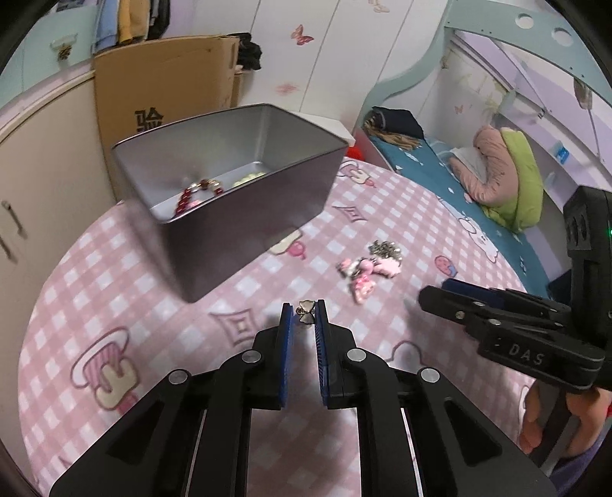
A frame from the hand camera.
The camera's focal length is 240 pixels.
depth reading for point (396, 323) - 15.4 cm
real distance point (379, 178) to point (397, 174) - 4.6 cm
distance point (438, 330) to point (443, 340) - 0.9 cm
